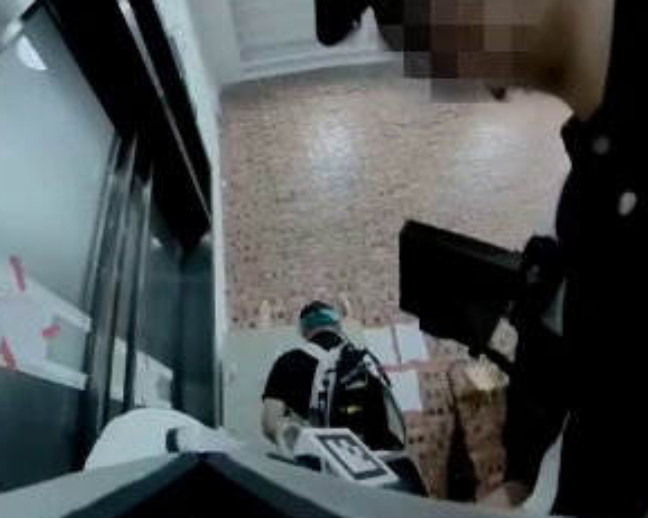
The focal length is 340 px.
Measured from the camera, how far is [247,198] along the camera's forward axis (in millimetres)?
3432

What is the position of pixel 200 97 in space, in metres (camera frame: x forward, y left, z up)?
(3.548, 1.302, 1.897)

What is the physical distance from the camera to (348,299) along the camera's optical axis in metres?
2.90

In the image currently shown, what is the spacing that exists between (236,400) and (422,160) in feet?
10.57

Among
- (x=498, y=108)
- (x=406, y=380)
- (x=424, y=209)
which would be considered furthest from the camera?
(x=498, y=108)

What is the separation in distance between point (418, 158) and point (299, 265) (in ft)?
6.38

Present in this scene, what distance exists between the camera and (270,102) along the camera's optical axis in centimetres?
438.0

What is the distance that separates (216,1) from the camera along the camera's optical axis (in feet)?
11.81

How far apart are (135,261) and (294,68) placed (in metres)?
4.47

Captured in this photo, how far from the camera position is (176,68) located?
6.152ft

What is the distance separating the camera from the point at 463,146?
4.09m

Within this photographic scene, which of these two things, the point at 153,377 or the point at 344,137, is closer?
the point at 153,377

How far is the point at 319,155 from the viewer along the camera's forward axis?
12.550 ft

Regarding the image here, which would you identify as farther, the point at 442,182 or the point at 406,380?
the point at 442,182

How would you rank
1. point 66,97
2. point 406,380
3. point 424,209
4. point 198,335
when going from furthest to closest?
point 424,209
point 406,380
point 198,335
point 66,97

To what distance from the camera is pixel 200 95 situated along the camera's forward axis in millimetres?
3567

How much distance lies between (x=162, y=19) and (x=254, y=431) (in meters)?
2.50

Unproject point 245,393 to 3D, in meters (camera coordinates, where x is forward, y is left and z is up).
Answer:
(1.949, 0.452, -0.834)

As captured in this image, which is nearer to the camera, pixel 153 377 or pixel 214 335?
pixel 153 377

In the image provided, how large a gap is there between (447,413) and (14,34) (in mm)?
3149

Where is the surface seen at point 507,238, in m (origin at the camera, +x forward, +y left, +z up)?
(3.402, -1.816, 0.215)

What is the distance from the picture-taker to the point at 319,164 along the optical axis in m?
3.75

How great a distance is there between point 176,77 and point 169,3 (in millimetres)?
1484
